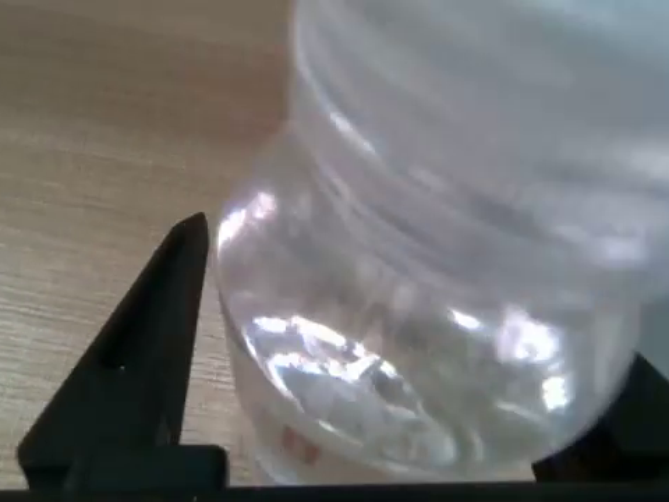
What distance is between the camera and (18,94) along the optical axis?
0.211m

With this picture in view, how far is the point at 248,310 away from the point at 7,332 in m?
0.095

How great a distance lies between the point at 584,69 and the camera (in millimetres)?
311

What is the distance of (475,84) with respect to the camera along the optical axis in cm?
29.4

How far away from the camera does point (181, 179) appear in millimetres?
213

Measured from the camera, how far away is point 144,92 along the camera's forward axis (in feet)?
0.748

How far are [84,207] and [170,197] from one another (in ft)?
0.126

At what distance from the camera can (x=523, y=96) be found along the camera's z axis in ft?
0.997

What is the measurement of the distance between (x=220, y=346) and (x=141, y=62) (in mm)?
159

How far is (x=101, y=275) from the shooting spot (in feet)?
0.612

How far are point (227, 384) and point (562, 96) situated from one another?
0.277 meters

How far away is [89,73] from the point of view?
0.225 meters

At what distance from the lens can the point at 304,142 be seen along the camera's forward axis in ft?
0.808

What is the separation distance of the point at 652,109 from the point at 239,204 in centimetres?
27.3

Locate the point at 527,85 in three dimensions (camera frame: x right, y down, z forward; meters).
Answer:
(0.124, -0.107, 0.307)

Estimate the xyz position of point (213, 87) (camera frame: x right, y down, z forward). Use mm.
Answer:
(-65, -88, 239)

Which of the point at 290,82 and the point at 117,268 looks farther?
the point at 290,82

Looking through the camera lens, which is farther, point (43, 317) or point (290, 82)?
point (290, 82)

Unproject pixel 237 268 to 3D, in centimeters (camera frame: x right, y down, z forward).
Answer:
(-4.2, 0.7, 19.5)

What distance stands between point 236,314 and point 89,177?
3.79 inches
